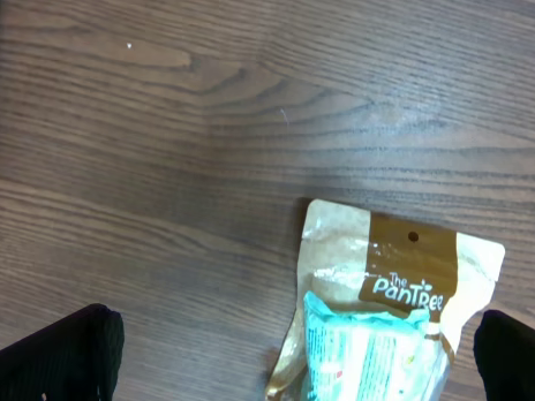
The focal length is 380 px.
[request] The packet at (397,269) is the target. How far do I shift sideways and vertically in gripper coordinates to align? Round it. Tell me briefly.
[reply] You'd move 7 cm to the right and 8 cm down.
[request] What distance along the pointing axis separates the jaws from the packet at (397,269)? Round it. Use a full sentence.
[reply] The axial distance from the jaws to the packet at (397,269) is 13 cm.
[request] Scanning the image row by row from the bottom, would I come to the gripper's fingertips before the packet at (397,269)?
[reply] Yes.
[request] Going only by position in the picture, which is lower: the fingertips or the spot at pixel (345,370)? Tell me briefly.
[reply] The spot at pixel (345,370) is lower in the picture.
